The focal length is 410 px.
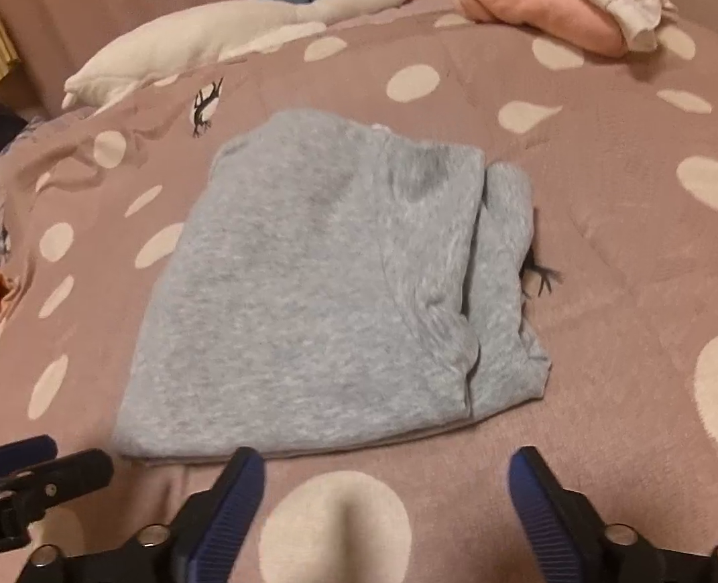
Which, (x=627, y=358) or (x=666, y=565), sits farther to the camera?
(x=627, y=358)

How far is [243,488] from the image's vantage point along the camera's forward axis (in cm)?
9.1

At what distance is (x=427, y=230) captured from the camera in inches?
8.51

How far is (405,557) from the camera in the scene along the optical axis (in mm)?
132

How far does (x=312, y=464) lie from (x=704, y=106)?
499 mm

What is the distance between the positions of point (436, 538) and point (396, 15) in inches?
35.82

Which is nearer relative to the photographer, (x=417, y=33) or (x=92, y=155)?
(x=417, y=33)

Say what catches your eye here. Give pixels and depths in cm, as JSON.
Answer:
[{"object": "white plush goose", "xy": [231, 33], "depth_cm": 67.7}]

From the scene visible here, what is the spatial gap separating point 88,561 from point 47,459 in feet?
0.609

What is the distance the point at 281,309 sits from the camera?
0.204m

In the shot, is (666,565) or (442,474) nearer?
(666,565)

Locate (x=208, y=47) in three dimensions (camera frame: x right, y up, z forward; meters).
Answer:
(-0.295, 0.476, 0.663)

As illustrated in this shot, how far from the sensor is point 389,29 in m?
0.546

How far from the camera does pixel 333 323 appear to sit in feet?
0.630

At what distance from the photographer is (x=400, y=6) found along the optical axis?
839 millimetres

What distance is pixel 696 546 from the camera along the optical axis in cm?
9.0

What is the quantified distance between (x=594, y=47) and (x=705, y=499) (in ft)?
1.687

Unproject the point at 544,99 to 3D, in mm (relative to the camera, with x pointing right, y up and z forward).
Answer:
(185, 206, 366)
